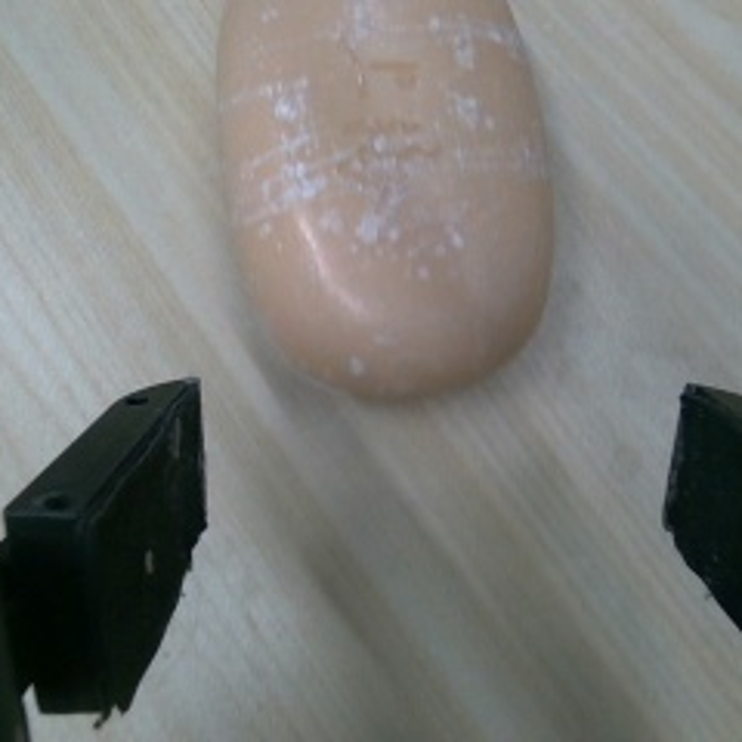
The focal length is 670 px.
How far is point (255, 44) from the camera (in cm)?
11.5
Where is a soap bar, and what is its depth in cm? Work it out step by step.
Location: (388, 162)
Edge pixels: (227, 199), (551, 199)
Span in the image = 551 - 227 = 324 px
Real span ≈ 5.6 cm
Distance = focal length * real span / span in the image = 670 * 5.6 / 324 = 11.6 cm
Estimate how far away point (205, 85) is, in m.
0.14
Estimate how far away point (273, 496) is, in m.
0.13
